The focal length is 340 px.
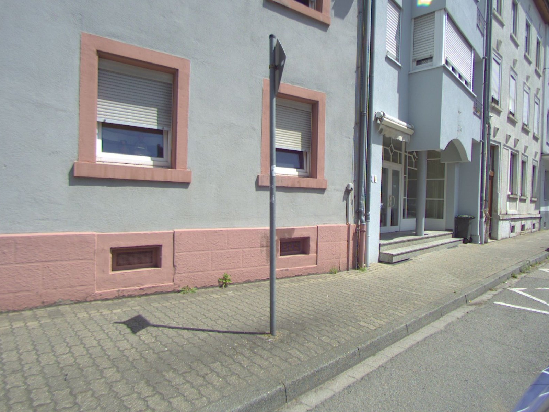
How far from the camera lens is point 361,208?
6.80 metres

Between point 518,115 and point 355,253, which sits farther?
point 518,115

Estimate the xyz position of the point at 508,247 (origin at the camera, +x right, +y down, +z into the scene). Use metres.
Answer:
(7.38, 1.26, 10.65)

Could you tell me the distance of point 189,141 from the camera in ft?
16.5

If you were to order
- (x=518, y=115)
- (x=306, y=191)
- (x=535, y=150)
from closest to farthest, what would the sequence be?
1. (x=306, y=191)
2. (x=518, y=115)
3. (x=535, y=150)

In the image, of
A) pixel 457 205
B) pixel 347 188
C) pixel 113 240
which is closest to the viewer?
pixel 113 240

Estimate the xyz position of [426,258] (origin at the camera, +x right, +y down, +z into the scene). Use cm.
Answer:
(359, 118, 803)

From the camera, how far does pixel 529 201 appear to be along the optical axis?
1671cm

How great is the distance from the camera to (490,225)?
12083 millimetres

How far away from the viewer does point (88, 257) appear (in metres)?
4.26

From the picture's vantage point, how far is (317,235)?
20.4 ft

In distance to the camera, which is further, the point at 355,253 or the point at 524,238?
the point at 524,238

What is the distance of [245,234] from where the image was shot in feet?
17.1

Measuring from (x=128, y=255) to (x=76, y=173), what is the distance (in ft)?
3.98

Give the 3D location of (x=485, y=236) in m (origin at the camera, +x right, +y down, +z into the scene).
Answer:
(7.31, 1.00, 11.70)

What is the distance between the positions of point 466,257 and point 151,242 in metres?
7.47

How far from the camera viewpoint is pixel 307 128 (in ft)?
20.9

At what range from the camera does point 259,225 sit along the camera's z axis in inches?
221

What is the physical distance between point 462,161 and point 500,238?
359 cm

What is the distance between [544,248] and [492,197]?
2.99 m

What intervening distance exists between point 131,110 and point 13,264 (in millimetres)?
2288

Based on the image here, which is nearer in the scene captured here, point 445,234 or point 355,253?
point 355,253

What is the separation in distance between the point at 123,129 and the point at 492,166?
13.4 m
